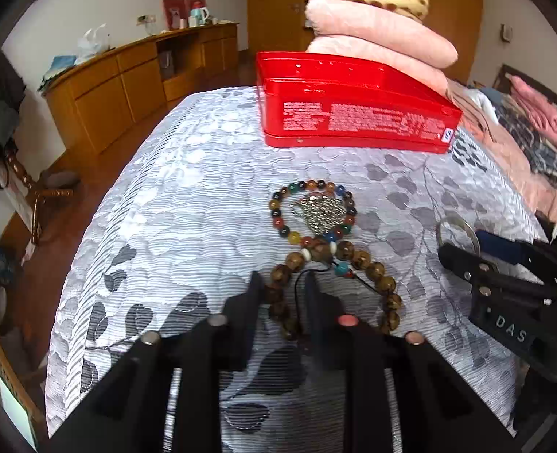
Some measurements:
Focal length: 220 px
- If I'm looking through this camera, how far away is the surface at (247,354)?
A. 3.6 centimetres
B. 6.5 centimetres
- B
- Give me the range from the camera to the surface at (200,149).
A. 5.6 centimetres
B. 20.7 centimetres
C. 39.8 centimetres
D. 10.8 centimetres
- B
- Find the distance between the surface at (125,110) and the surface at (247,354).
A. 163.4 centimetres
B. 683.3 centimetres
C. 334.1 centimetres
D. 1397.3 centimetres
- A
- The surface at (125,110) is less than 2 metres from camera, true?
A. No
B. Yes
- B
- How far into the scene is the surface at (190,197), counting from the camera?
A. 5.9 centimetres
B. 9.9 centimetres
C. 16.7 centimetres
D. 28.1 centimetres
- C
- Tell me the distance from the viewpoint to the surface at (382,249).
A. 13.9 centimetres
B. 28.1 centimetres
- A
